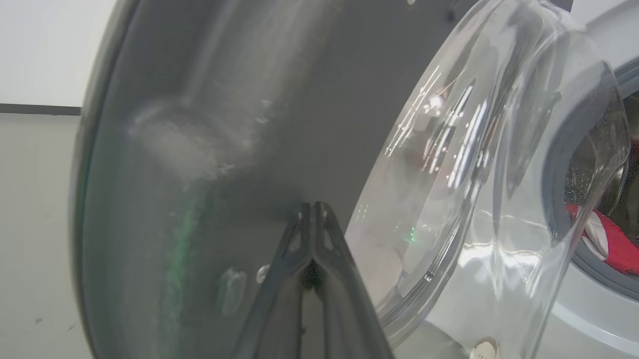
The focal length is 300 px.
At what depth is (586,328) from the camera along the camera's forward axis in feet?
1.458

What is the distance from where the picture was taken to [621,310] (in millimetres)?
420

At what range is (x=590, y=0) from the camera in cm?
32.9

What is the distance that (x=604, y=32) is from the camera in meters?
0.341

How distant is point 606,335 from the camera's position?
0.430 metres
